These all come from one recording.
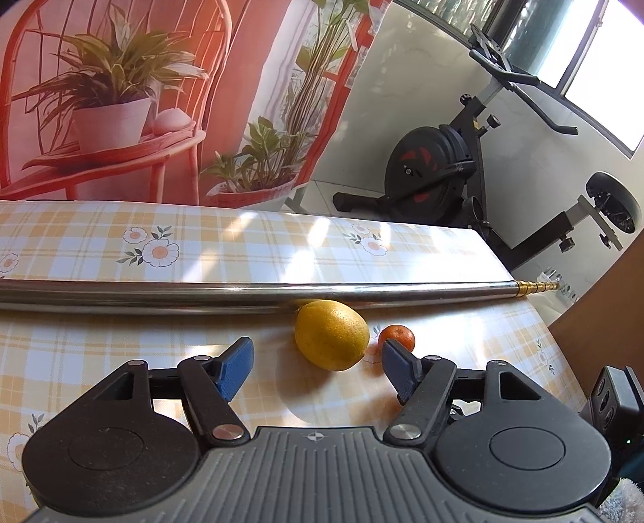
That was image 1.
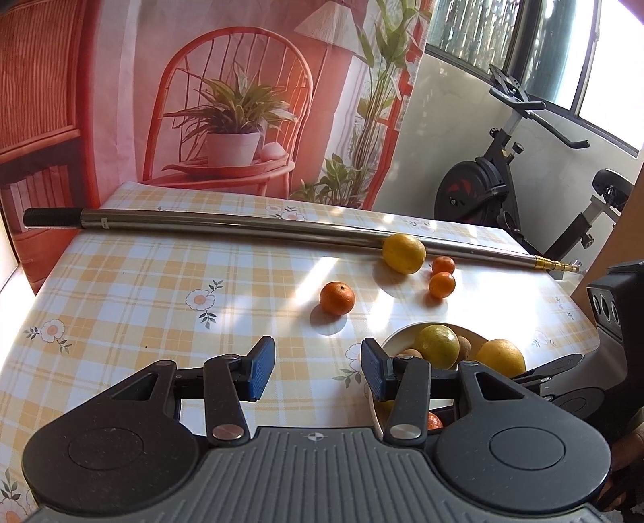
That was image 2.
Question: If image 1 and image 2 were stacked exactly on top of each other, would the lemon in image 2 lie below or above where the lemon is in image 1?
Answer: Above.

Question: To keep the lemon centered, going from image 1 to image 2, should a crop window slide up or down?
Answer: Up.

